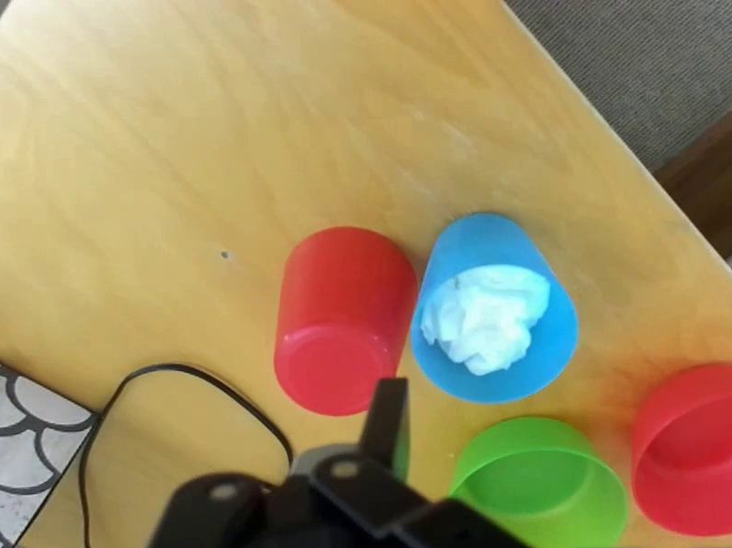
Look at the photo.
how wide would u say the crumpled white paper tissue at column 486, row 321 is
Report lengths in inches. 1.8 inches
